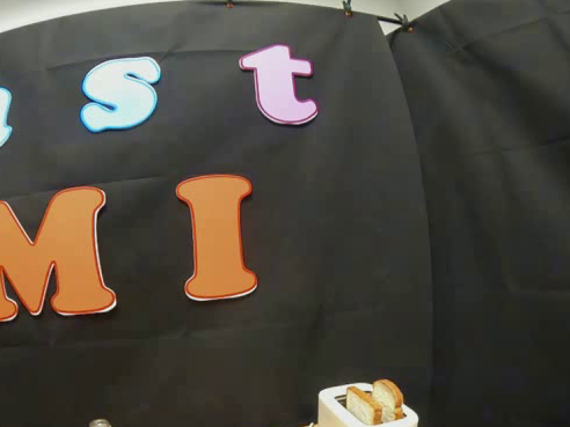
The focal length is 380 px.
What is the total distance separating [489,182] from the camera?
0.81 meters

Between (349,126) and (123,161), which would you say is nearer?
(123,161)

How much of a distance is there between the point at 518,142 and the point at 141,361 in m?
1.04

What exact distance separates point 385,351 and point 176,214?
0.65 metres

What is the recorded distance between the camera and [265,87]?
921 millimetres

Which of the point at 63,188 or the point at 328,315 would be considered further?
the point at 328,315

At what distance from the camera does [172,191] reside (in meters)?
0.81

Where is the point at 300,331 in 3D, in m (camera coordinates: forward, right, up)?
(0.840, 0.040, -0.316)

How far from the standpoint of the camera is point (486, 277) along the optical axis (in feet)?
2.58

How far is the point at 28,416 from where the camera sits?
0.61 metres

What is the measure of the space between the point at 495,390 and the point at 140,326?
854mm

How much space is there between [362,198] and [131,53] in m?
0.74

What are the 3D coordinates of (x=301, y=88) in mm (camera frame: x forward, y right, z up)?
(954, 48, 387)

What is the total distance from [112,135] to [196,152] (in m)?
0.20

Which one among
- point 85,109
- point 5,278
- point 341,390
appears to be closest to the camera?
point 341,390

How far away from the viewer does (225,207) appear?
33.02 inches

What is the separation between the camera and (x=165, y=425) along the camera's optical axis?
70.9 centimetres

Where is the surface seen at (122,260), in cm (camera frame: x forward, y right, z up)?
(75.6, -35.7, -10.6)

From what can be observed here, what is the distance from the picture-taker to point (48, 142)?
748 mm

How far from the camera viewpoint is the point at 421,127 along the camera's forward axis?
40.24 inches

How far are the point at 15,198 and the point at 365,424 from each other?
0.89 meters

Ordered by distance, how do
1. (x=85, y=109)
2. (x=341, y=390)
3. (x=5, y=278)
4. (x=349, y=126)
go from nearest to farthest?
(x=341, y=390) < (x=5, y=278) < (x=85, y=109) < (x=349, y=126)
